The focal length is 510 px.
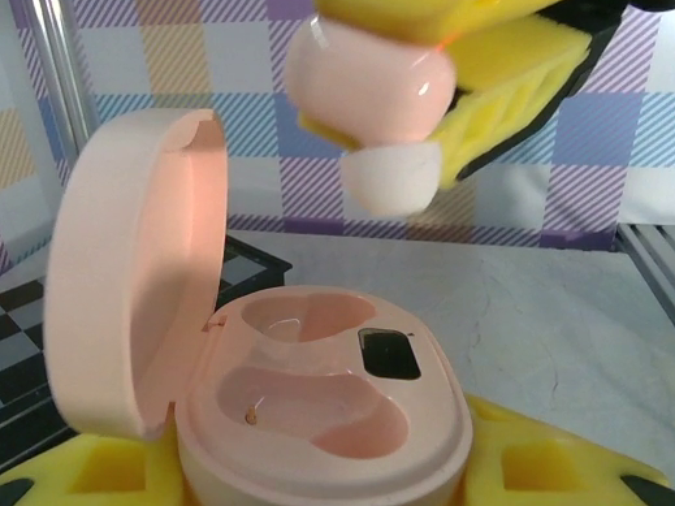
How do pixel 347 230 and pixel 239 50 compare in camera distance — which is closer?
pixel 239 50

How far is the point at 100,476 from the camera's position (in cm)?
6.7

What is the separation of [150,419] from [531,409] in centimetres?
37.4

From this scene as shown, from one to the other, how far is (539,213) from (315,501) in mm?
670

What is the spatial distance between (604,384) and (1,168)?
0.68 metres

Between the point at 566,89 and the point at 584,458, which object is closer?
the point at 584,458

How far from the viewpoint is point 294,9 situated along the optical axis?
602 mm

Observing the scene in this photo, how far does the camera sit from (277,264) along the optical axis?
19.59 inches

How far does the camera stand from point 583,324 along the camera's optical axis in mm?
471

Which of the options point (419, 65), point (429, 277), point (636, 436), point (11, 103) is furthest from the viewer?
point (11, 103)

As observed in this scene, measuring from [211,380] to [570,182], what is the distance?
656 mm

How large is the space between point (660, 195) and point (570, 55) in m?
0.64

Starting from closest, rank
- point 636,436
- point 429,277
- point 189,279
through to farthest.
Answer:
point 189,279 < point 636,436 < point 429,277

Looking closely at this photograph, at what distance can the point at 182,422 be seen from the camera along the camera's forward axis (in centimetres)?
6.4

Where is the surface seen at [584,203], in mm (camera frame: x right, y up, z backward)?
(311, 63, -648)

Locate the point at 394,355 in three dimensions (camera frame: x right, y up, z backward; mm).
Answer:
(9, -16, -79)

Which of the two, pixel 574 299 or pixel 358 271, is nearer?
pixel 574 299

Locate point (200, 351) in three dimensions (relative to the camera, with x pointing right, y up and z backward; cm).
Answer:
(-2.1, -1.5, -7.8)

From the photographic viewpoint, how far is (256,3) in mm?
605

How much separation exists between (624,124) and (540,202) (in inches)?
5.10

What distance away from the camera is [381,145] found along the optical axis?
0.202 ft

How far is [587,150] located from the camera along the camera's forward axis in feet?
2.03

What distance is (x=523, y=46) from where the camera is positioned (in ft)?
0.29
